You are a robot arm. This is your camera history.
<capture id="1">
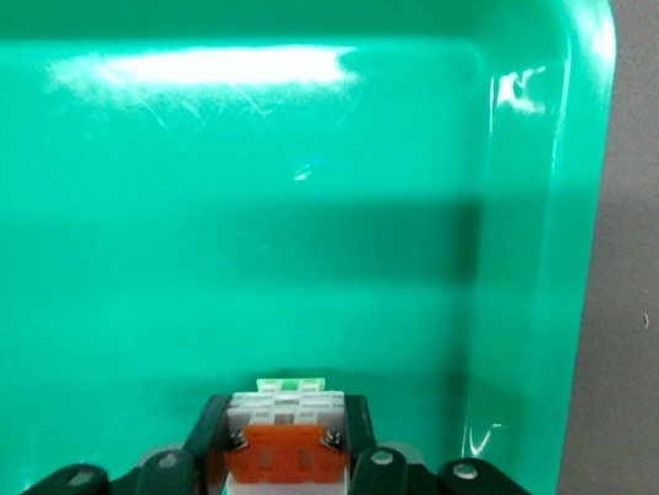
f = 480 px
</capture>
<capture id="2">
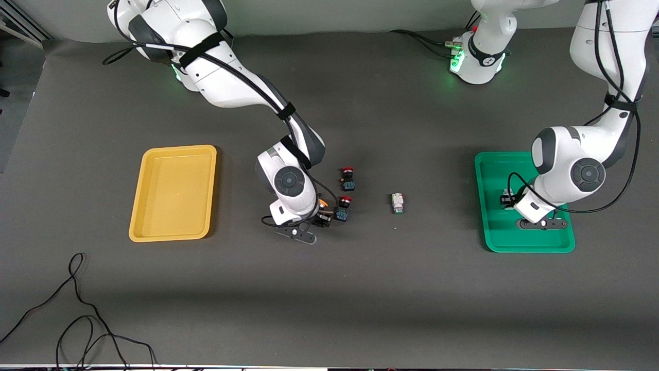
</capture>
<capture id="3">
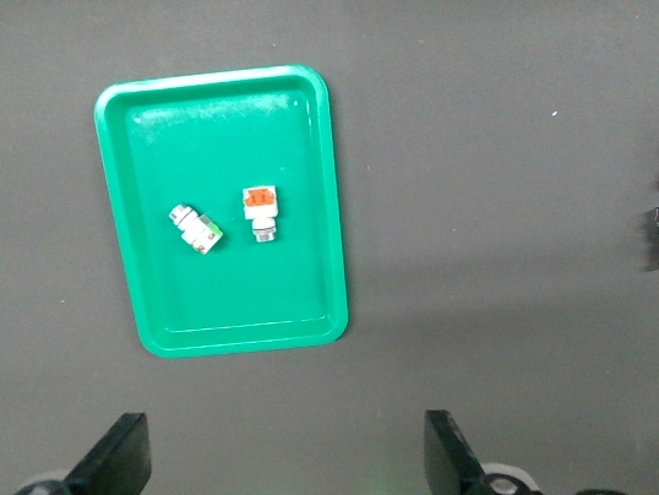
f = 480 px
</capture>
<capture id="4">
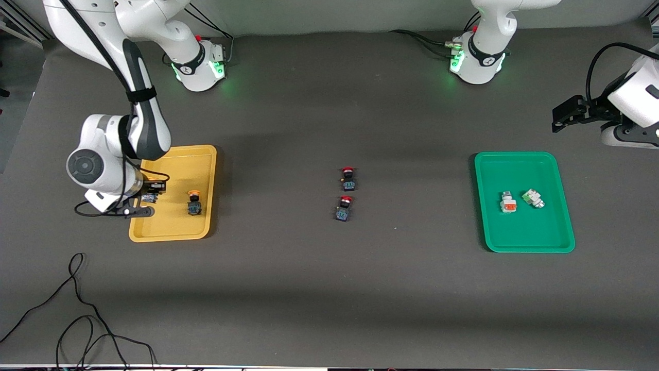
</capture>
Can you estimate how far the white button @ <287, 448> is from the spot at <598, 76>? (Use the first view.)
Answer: Estimated: 5 inches.
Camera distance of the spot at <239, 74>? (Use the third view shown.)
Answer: Maybe 21 inches.
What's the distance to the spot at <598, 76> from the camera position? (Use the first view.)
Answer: 5 inches.
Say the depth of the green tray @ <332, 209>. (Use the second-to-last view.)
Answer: Estimated at 22 inches.
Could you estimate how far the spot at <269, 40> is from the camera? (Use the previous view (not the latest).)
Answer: The camera is 21 inches from the spot at <269, 40>.
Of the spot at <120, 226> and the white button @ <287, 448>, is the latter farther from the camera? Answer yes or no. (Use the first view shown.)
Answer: no
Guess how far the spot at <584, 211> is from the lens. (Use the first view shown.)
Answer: Looks like 5 inches.
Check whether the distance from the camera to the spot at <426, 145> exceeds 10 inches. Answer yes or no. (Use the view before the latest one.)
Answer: yes
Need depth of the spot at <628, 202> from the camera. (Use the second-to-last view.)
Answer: Somewhere near 23 inches.
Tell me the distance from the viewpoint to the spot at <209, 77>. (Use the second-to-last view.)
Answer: That's 21 inches.
